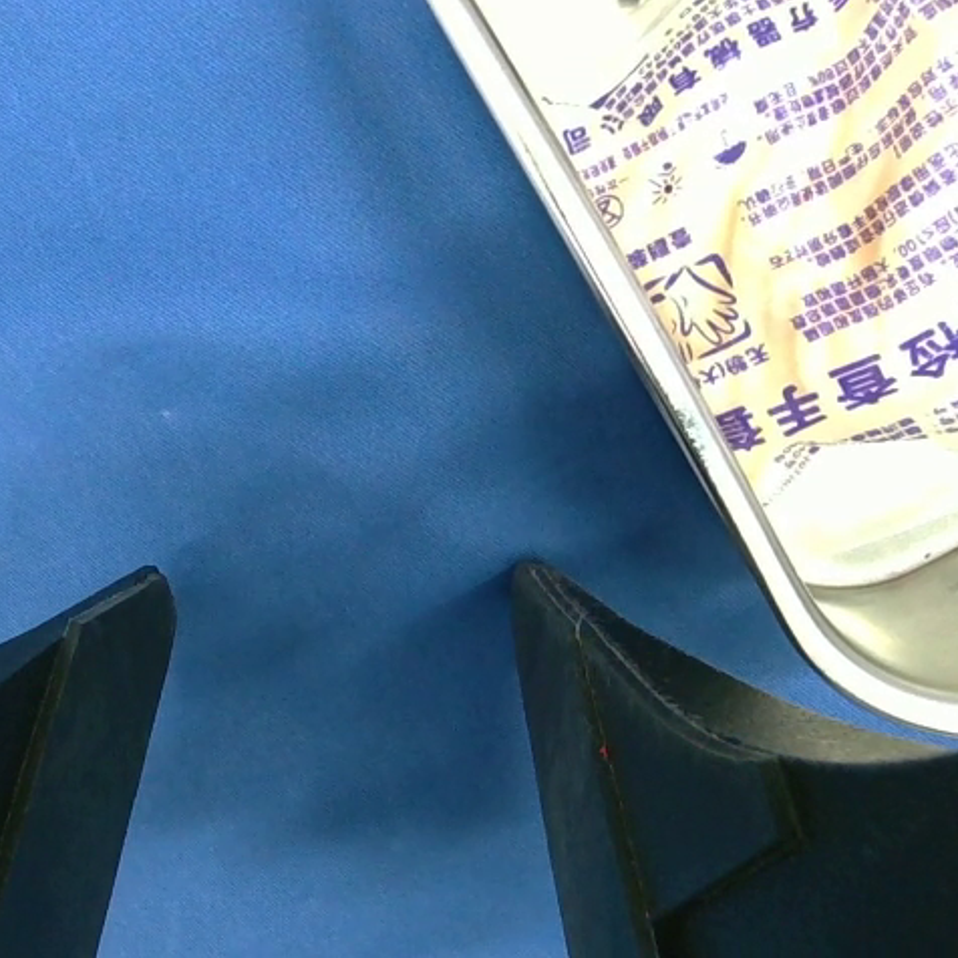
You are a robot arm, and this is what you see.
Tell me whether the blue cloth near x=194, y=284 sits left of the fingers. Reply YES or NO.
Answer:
YES
